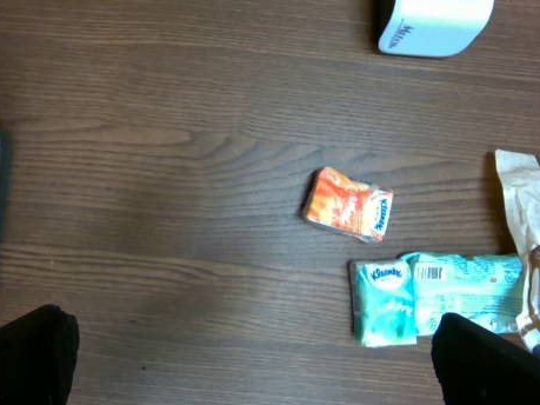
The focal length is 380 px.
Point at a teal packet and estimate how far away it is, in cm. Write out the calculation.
Position in the image: (380, 279)
Edges: (380, 263), (386, 345)
Apparent span = sqrt((386 - 380)**2 + (345 - 263)**2) = 82 px
True span ~ 7.4 cm
Distance from the camera = focal length * true span / apparent span = 380 * 7.4 / 82 = 34.3 cm
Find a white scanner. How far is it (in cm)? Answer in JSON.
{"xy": [434, 21], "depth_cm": 34.1}
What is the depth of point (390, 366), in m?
0.369
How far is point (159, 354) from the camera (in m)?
0.357
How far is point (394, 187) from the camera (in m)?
0.383
